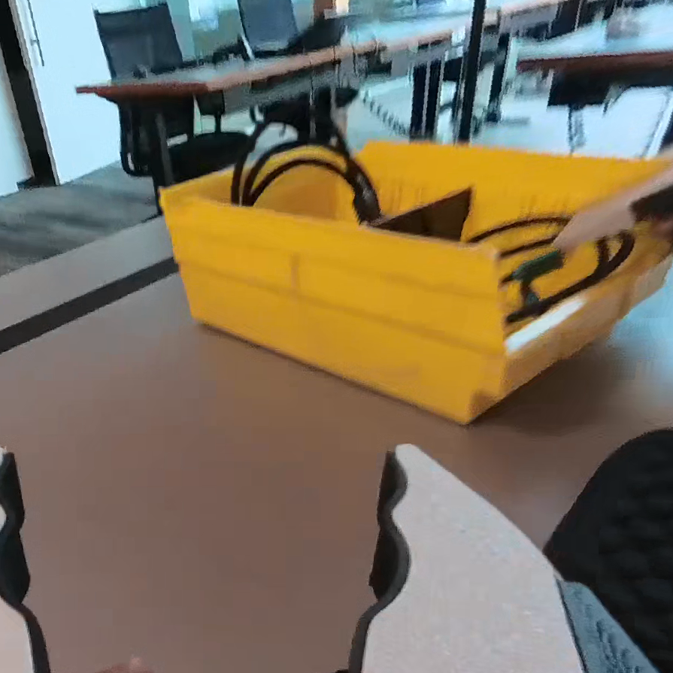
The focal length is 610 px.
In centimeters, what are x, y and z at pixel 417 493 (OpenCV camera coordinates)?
(1.4, 2.8, 10.8)

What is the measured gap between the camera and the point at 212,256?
0.464 metres

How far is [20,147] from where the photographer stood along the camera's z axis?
15.793ft

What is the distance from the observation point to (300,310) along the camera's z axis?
1.421 ft

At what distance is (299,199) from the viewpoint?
588 mm

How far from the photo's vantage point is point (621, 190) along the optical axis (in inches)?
18.65

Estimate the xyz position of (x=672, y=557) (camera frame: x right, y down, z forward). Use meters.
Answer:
(0.128, 0.089, 0.256)

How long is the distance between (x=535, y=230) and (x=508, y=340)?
0.653ft

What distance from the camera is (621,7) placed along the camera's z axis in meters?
5.455

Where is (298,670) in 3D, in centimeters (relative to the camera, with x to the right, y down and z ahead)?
(-1.3, 12.8, 21.5)

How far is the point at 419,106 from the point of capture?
4.450 meters

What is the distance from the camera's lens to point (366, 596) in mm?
252

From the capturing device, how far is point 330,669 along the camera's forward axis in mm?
216
